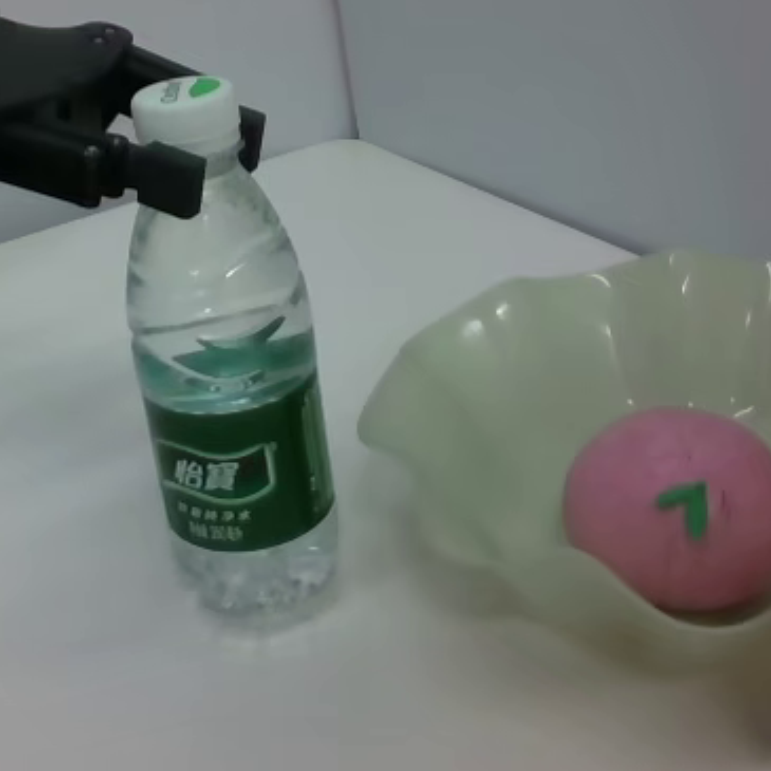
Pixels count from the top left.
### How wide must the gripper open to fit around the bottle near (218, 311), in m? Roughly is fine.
0.06

